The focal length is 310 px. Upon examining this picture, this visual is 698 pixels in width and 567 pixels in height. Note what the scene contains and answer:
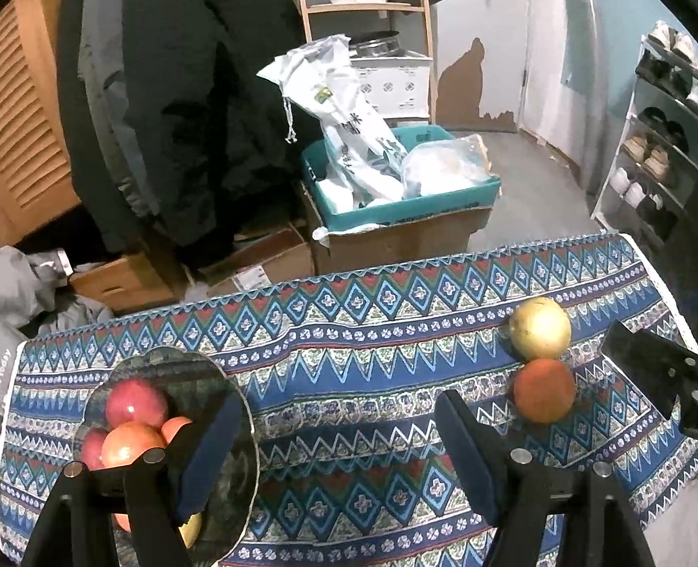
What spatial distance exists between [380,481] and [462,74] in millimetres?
1786

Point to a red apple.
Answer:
(136, 404)

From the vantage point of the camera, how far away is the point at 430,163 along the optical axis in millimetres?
548

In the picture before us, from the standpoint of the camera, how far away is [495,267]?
0.360 metres

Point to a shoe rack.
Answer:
(662, 136)

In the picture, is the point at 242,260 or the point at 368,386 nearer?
the point at 368,386

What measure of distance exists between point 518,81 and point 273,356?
195.4 cm

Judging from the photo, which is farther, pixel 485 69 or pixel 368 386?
pixel 485 69

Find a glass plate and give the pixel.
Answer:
(237, 449)

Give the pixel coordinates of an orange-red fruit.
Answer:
(129, 449)

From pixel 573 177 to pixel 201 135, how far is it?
1.684 m

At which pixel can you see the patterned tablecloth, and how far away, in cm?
(364, 485), 21.7 cm

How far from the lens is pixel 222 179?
0.577 m

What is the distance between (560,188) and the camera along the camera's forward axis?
3.904 feet

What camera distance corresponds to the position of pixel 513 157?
1360 millimetres

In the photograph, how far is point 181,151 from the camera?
16.92 inches

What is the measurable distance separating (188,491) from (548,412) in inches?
11.33

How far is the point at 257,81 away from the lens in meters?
0.440

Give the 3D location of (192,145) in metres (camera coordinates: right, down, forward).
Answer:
(-0.261, -0.242, 0.445)

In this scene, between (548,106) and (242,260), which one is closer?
(242,260)

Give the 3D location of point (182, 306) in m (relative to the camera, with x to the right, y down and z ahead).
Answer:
(-0.212, 0.026, 0.354)

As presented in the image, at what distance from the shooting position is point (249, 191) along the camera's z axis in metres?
0.607
